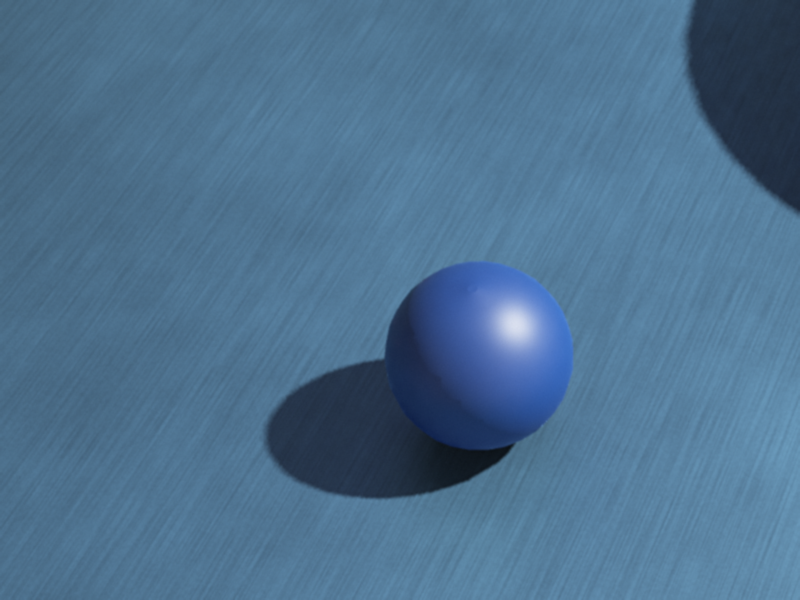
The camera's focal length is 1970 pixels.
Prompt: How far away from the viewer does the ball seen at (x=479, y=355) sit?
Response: Approximately 0.397 meters

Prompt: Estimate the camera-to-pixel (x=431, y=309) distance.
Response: Approximately 0.403 meters

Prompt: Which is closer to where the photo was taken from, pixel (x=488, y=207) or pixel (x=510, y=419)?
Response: Pixel (x=510, y=419)

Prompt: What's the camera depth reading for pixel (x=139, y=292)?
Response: Approximately 0.469 meters

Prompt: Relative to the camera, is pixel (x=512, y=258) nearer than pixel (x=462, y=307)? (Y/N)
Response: N

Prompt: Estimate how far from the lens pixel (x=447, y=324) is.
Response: Approximately 0.400 meters

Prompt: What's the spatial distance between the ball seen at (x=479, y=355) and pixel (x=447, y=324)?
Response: Approximately 0.009 meters

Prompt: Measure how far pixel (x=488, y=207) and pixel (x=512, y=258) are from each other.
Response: Approximately 0.019 meters

